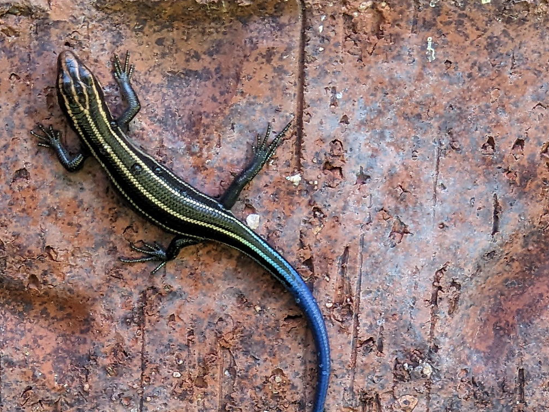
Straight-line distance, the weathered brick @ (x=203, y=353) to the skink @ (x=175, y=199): 0.019 metres.
